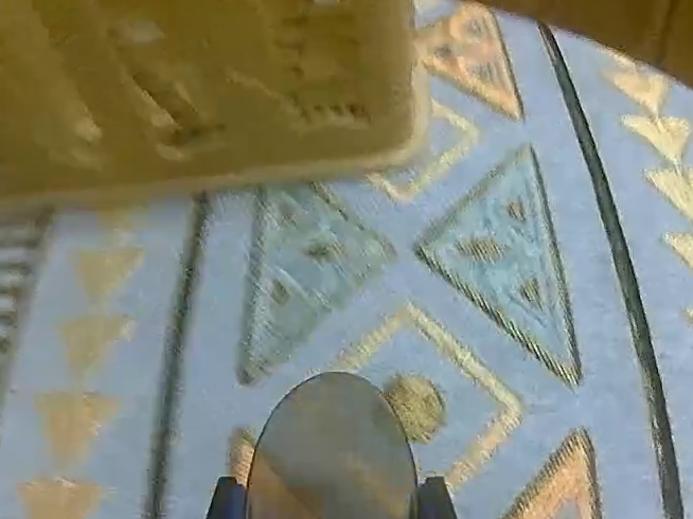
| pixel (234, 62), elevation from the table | 0.049 m |
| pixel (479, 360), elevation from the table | 0.000 m |
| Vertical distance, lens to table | 0.154 m |
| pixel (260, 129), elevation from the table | 0.023 m |
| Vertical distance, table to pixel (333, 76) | 0.039 m |
